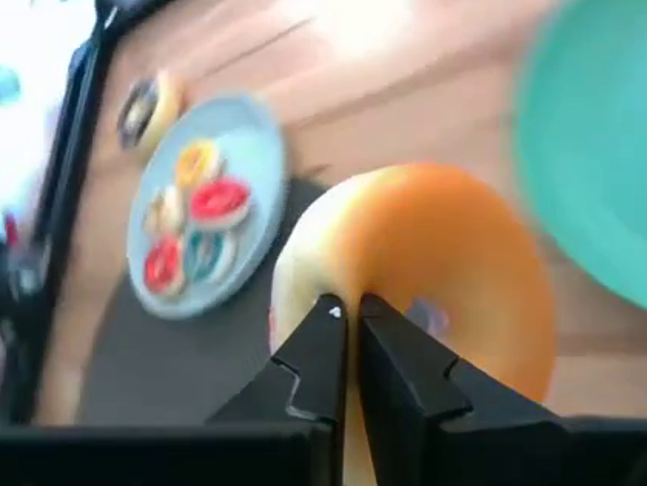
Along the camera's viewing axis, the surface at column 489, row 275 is 12 centimeters out.
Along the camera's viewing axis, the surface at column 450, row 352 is 8 centimeters out.
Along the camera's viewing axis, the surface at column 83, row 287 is 52 centimeters out.
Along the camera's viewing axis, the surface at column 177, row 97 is 49 centimeters out.
